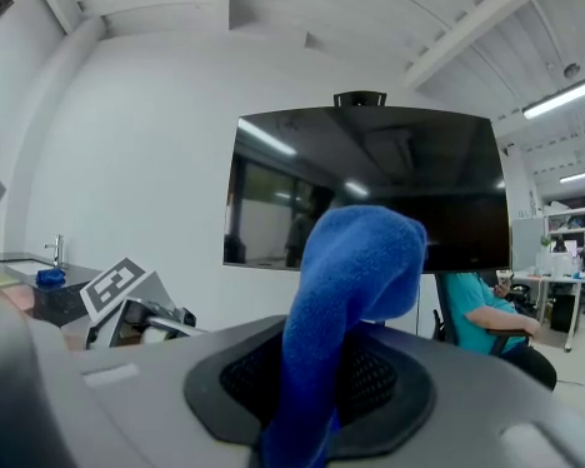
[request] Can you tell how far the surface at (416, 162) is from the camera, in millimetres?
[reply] roughly 609 mm
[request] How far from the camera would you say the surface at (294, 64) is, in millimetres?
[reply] roughly 1225 mm
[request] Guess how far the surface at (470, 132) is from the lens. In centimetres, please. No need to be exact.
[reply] roughly 54 cm
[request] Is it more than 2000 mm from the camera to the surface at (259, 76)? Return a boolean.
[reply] false
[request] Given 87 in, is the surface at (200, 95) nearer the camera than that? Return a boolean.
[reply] true
